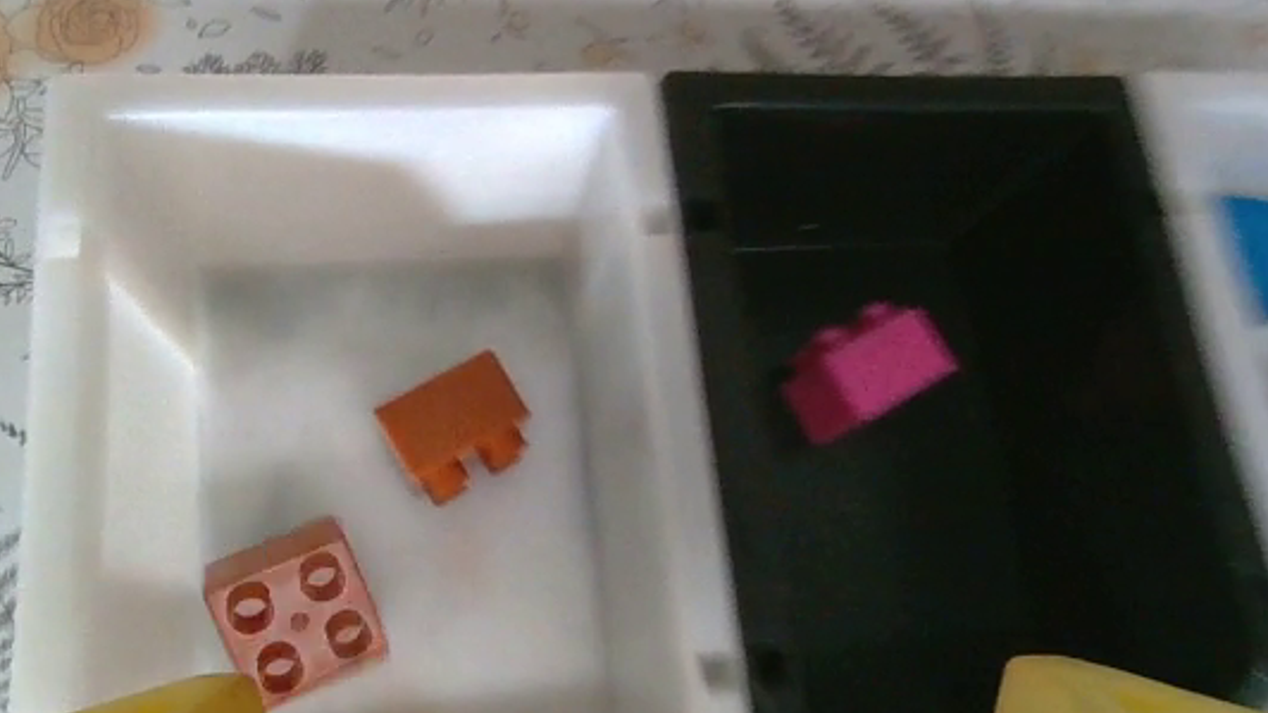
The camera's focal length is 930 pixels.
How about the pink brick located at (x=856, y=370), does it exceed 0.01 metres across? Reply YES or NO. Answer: YES
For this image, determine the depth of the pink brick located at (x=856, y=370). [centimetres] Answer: about 23.8 centimetres
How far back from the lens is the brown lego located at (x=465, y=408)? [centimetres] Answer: about 21.8 centimetres
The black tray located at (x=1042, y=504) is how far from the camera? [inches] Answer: about 9.9 inches
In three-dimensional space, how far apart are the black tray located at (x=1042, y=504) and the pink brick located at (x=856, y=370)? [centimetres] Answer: about 6.7 centimetres
